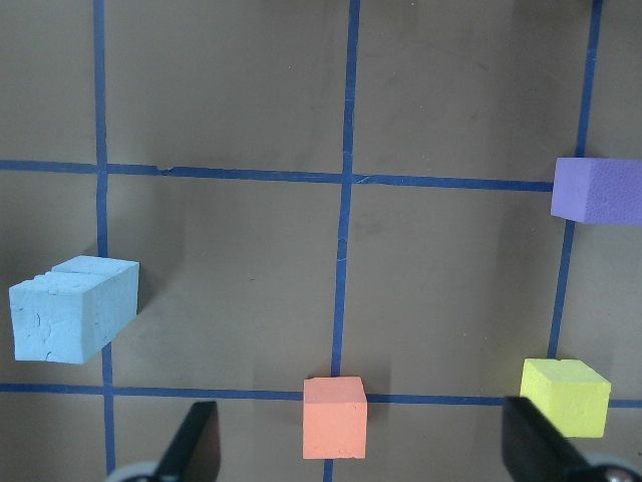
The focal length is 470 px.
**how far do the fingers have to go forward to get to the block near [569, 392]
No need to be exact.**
29 cm.

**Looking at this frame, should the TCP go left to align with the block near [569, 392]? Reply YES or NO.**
NO.

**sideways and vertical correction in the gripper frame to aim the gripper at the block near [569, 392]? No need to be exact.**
23 cm right; 12 cm down.

